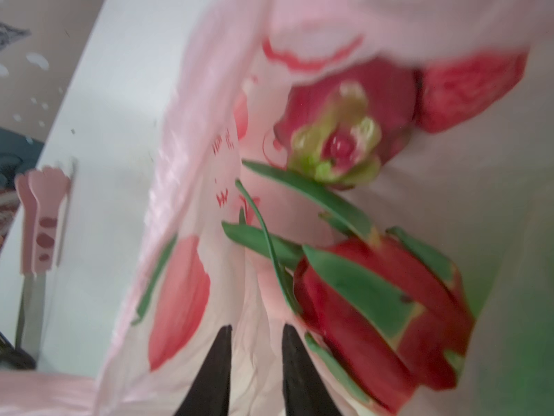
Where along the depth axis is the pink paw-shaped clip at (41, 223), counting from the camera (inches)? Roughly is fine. Around 11 in.
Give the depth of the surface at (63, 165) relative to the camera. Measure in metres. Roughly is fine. About 0.31 m from the camera.
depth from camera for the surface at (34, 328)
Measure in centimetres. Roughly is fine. That's 27 cm.
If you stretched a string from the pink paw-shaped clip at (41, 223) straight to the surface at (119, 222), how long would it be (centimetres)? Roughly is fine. Straight line: 10 cm.
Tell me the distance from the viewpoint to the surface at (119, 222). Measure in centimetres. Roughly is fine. Close to 27 cm.
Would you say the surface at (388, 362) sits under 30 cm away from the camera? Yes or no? Yes.
